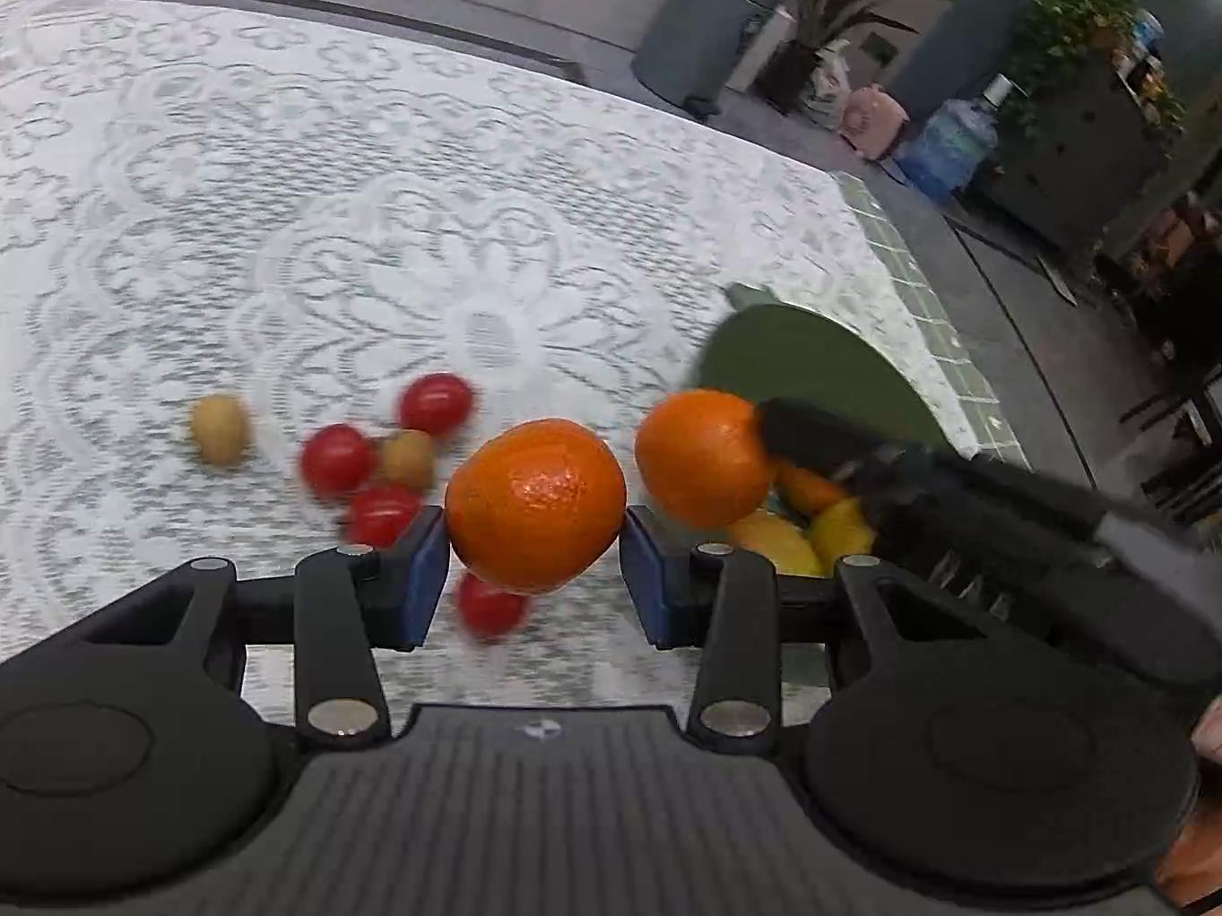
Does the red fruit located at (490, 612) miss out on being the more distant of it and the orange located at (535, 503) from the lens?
no
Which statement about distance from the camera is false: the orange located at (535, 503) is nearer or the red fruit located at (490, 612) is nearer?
the red fruit is nearer
